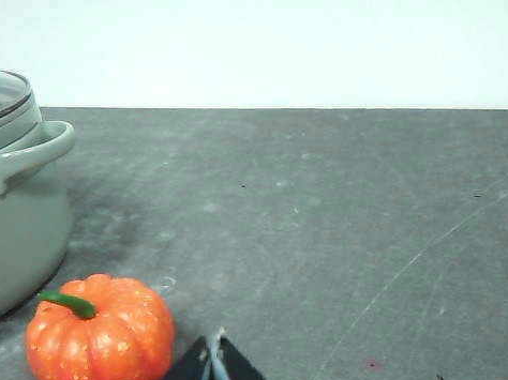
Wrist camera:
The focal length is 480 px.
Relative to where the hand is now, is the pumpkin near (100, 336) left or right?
Going by the photo, left.
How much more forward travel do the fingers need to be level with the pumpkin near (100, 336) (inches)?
The pumpkin near (100, 336): 4.1 in.
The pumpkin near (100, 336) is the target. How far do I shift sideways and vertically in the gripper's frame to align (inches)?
Shift 2.3 in to the left and 2.3 in down.
